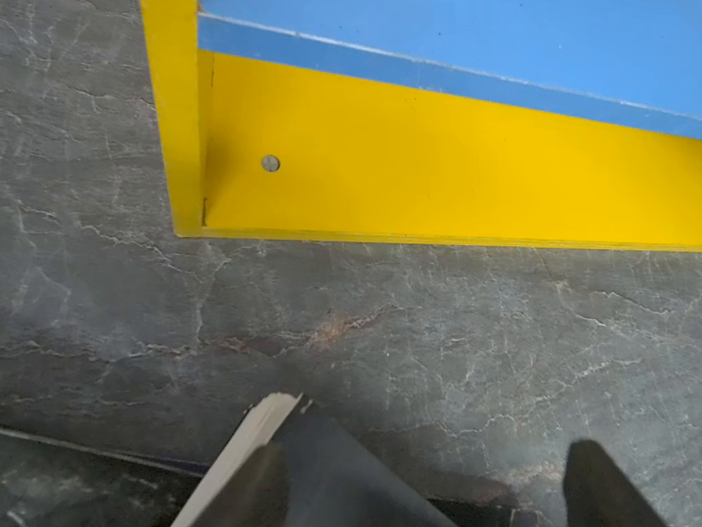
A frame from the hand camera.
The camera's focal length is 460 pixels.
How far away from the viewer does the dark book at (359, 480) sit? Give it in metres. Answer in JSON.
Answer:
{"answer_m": 0.157}
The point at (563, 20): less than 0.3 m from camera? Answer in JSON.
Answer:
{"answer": true}
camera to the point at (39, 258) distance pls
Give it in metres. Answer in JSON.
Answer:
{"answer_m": 0.228}
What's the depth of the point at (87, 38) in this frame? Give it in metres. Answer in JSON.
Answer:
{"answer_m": 0.262}
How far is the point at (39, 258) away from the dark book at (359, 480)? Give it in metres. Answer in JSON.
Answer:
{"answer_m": 0.170}
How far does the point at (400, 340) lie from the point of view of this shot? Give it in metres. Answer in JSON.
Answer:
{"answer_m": 0.258}
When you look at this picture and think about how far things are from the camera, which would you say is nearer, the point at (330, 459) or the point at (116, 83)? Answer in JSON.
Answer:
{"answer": "point at (330, 459)"}
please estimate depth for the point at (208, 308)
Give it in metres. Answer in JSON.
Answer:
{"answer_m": 0.239}
